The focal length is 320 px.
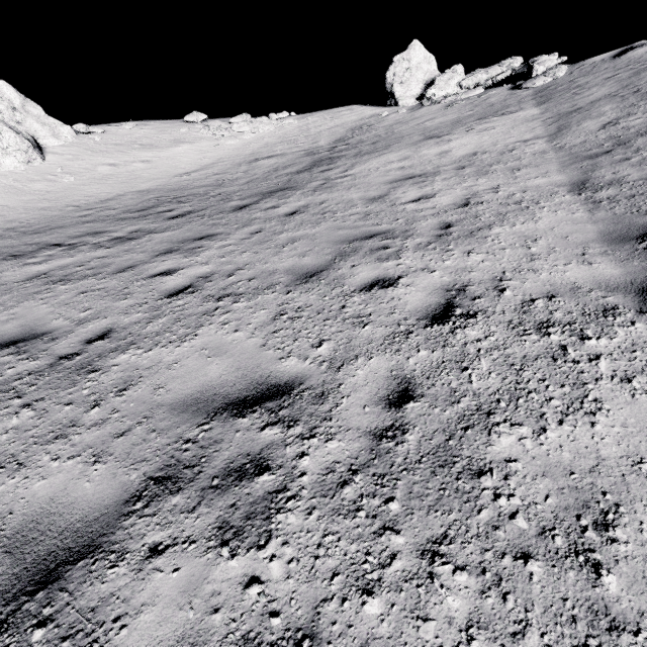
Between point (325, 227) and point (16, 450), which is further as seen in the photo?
point (325, 227)

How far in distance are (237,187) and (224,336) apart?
407 inches

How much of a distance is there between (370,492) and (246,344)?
2212 millimetres

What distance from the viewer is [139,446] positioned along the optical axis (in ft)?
9.17

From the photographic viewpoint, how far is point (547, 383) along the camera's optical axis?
2746 mm

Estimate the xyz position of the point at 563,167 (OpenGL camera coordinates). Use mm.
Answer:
(5494, 3574, -7402)

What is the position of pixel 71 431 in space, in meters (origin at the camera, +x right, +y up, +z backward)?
(-2.38, -1.01, -3.05)

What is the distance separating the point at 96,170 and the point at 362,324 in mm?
19505

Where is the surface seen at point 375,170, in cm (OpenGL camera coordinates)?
(171, 504, -1065)

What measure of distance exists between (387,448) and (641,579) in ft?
4.76

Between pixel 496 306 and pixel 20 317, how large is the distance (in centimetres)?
712

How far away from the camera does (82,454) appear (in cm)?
280

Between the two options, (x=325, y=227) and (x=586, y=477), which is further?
(x=325, y=227)

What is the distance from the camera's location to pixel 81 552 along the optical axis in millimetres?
2115

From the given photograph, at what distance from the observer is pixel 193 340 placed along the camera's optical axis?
403 cm

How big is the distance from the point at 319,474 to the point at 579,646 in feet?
5.06

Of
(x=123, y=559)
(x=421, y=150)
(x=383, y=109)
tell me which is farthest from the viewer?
(x=383, y=109)

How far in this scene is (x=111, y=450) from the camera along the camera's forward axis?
2.79 metres

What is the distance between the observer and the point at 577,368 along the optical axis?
2.83 m

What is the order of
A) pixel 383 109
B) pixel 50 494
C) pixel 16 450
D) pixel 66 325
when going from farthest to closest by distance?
pixel 383 109 > pixel 66 325 > pixel 16 450 > pixel 50 494

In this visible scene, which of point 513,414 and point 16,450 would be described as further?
point 16,450

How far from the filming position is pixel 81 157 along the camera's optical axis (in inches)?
691

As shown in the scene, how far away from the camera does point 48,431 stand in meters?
3.08
